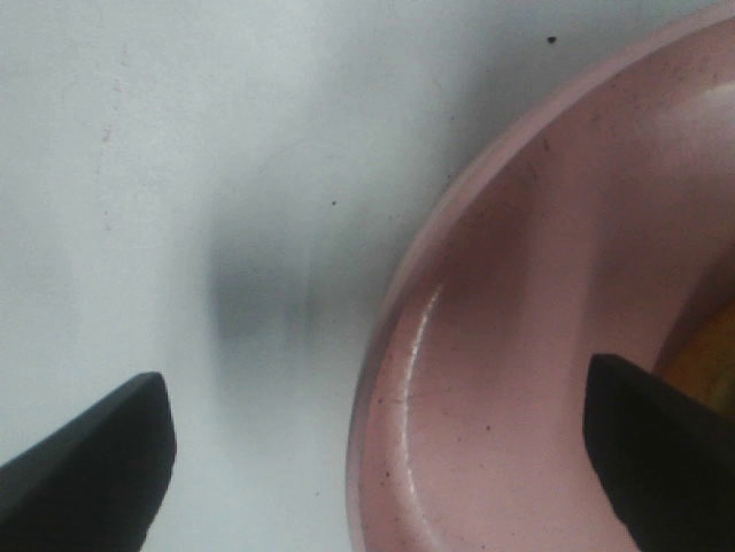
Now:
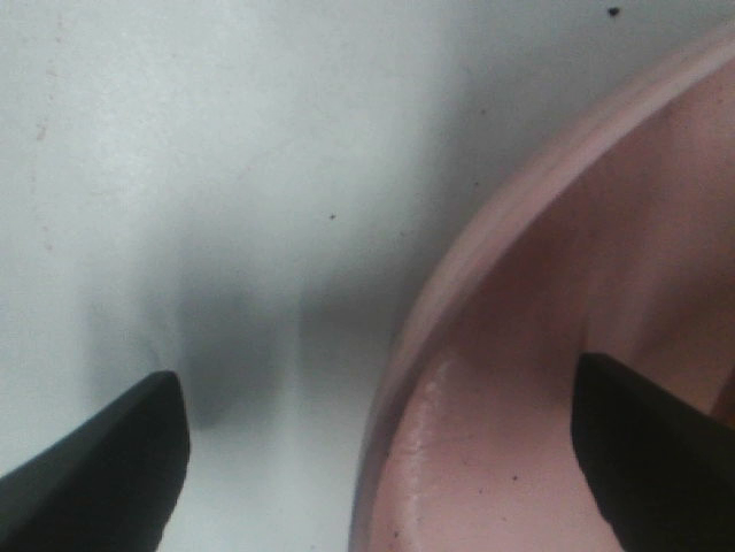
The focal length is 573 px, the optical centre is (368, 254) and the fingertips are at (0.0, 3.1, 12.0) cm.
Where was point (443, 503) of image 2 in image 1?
[428, 448]
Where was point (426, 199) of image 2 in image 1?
[408, 188]
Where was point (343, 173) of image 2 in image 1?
[342, 167]
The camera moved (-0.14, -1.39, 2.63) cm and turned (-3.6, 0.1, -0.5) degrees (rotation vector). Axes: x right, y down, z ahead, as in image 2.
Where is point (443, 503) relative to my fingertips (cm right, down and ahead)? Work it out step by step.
Same point in image 1: (428, 448)
Lens distortion: small
Without the rotation = (428, 448) rotated by (3.6, -0.1, 0.5) degrees = (424, 409)
Parallax in y = 409 - 503 = -94 px
Pixels from centre = 409 - 254 = 155 px
Depth = (focal length · move down - pixels from centre · move ahead) / parallax = (573 · (-1.39) - 155 · 2.63) / (-94) = (-796.47 - 407.65) / (-94) = -1204.12 / (-94) = 12.8 cm
Right of the camera = (x - centre x) · depth / focal length = (443 - 368) · 12.8 / 573 = 1.7 cm
Down from the camera = (y - centre y) · depth / focal length = (503 - 254) · 12.8 / 573 = 5.6 cm
From the fingertips = (right, down, depth) - fingertips = (1.7, 5.6, 12.8) - (0.0, 3.1, 12.0) = (1.7, 2.5, 0.8) cm
Between the fingers? no
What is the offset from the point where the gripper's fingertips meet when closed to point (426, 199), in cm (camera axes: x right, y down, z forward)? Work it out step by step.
Same point in image 1: (408, 188)
Lens distortion: small
Without the rotation = (408, 188) rotated by (3.6, -0.1, 0.5) degrees = (408, 152)
Parallax in y = 152 - 199 = -47 px
Pixels from centre = 152 - 254 = -102 px
Depth = (focal length · move down - pixels from centre · move ahead) / parallax = (573 · (-1.39) - (-102) · 2.63) / (-47) = (-796.47 - (-268.26)) / (-47) = -528.21 / (-47) = 11.2 cm
Right of the camera = (x - centre x) · depth / focal length = (426 - 368) · 11.2 / 573 = 1.1 cm
Down from the camera = (y - centre y) · depth / focal length = (199 - 254) · 11.2 / 573 = -1.1 cm
From the fingertips = (right, down, depth) - fingertips = (1.1, -1.1, 11.2) - (0.0, 3.1, 12.0) = (1.1, -4.2, -0.8) cm
Between the fingers? no
